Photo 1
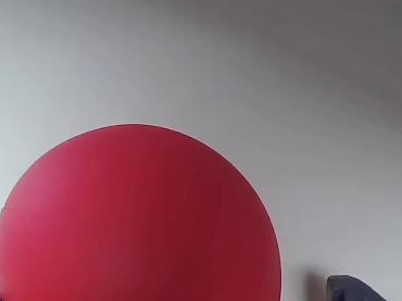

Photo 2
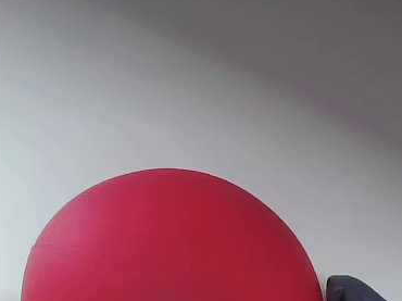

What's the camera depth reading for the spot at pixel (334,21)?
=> Approximately 18 centimeters
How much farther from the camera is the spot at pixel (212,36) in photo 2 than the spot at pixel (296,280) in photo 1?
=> 4 centimeters
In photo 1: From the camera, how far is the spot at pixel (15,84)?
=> Approximately 17 centimeters
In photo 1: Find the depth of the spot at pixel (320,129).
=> Approximately 16 centimeters
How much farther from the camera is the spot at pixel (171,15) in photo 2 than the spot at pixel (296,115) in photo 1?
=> 3 centimeters
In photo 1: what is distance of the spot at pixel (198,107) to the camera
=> Approximately 17 centimeters
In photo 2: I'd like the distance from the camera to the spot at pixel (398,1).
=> Approximately 18 centimeters
